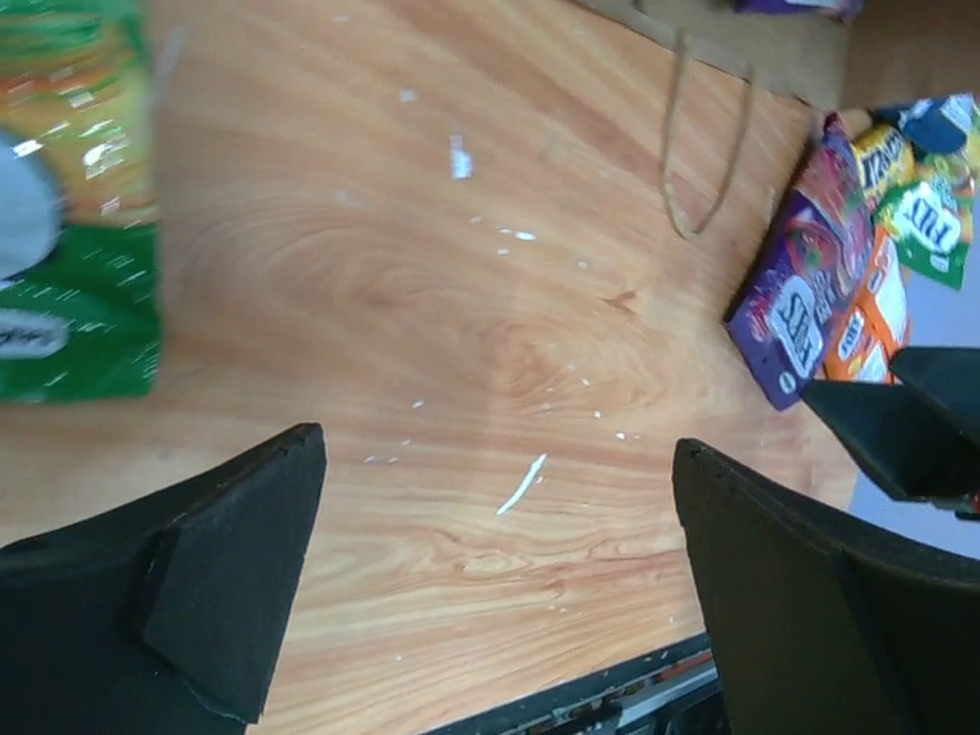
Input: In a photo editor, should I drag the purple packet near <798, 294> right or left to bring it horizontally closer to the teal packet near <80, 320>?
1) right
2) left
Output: 2
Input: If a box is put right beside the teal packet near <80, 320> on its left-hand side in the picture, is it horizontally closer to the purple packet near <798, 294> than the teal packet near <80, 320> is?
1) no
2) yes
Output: 1
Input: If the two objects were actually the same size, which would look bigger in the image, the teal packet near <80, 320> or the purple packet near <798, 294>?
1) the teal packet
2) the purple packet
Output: 1
